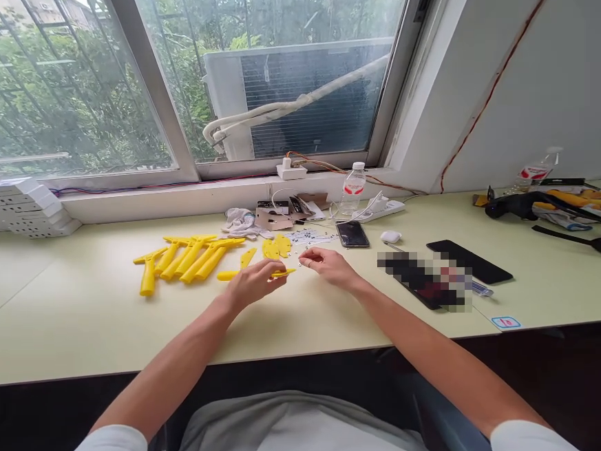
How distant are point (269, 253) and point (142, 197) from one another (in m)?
0.543

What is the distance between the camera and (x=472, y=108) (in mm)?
709

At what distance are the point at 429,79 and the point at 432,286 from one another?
68.9 centimetres

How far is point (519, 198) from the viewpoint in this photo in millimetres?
697

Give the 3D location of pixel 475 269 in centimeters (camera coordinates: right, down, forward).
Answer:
(40.1, 13.6, 59.2)

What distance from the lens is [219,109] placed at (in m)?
0.751

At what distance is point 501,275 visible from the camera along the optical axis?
57.2 cm

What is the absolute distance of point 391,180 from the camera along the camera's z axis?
0.846 metres

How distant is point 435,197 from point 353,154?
0.370 meters

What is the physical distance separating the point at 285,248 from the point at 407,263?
293 millimetres

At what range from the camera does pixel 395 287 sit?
0.524 metres

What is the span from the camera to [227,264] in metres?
0.543

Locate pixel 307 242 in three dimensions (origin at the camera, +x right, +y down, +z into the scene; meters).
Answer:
(0.017, 0.067, 0.644)

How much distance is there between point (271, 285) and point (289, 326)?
102 millimetres

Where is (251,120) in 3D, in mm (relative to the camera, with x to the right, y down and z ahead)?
(-178, -498, 760)

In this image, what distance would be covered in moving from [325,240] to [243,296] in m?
0.342

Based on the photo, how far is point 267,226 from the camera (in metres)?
0.694

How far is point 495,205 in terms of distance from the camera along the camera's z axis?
766 millimetres
